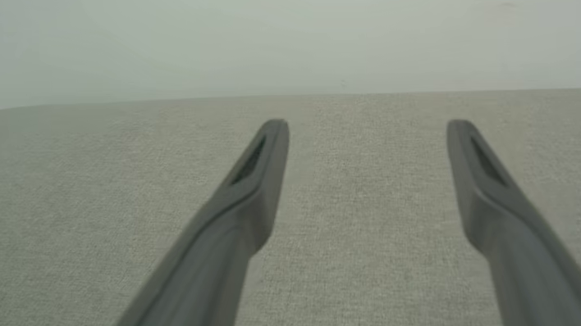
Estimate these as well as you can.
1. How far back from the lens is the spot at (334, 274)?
295 mm.
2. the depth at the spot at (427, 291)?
269 mm.
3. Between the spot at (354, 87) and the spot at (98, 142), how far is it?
397 mm.
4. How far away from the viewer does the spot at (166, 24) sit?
729 mm.
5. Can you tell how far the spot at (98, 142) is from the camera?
525 mm.
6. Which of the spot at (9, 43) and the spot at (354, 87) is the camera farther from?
The spot at (9, 43).
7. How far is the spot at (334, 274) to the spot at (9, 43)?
866 mm.
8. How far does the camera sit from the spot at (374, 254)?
300 mm.
